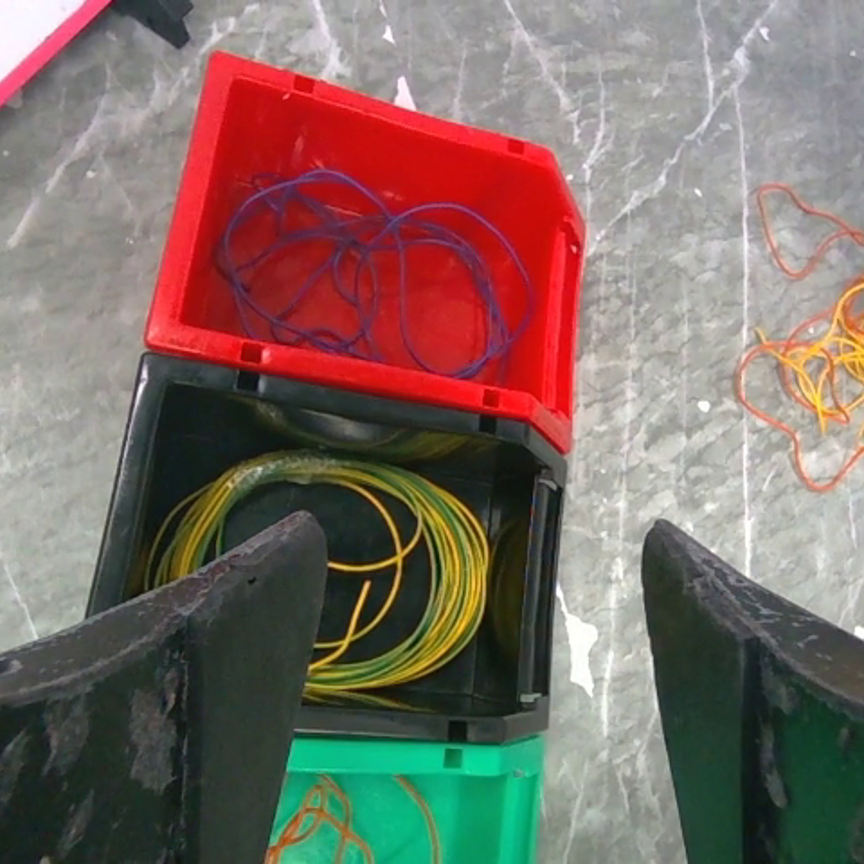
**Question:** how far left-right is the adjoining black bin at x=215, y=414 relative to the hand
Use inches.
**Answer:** left 4.3 in

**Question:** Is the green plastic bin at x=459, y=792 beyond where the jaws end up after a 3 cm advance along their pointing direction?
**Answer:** no

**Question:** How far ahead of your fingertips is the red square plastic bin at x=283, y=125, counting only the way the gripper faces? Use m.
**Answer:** 0.211 m

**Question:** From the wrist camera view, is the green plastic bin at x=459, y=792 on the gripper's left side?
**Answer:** yes

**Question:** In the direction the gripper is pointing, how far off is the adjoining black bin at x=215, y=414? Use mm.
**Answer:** 112 mm

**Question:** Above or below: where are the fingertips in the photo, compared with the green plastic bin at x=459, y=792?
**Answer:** above

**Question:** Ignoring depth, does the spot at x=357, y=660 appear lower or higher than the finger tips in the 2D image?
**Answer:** lower

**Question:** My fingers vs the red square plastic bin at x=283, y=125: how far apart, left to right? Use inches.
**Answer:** left 3.5 in

